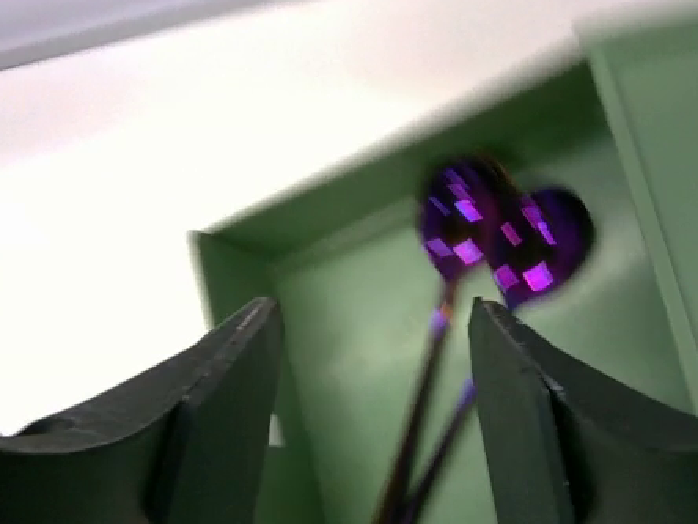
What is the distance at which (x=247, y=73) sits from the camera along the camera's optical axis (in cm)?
54.3

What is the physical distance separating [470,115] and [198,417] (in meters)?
0.202

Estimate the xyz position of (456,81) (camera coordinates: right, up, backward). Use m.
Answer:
(0.085, 0.143, -0.479)

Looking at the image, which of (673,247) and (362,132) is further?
(362,132)

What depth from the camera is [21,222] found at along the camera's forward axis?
0.567 meters

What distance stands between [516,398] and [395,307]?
0.211 m

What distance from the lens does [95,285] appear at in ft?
1.722

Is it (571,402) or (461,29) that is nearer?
(571,402)

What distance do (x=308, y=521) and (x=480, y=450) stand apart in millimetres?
81

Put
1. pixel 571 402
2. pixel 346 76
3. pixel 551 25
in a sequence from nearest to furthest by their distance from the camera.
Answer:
pixel 571 402, pixel 551 25, pixel 346 76

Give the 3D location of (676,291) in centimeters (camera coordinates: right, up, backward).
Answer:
(10.5, -1.0, -19.4)

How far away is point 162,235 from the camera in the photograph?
51.9 cm

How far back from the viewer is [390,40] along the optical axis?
50.9 centimetres

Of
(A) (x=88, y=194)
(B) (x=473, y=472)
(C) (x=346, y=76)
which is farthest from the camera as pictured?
(A) (x=88, y=194)

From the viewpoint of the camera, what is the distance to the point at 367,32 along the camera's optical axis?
519 mm

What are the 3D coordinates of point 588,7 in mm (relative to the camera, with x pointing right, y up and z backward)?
(188, 199, -465)

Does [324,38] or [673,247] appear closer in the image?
[673,247]

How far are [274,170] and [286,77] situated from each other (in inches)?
3.47

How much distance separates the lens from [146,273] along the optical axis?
513 millimetres

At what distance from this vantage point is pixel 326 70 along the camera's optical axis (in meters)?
0.519

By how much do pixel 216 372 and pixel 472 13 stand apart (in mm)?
468

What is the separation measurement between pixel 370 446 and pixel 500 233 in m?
0.117

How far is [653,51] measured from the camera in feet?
0.715
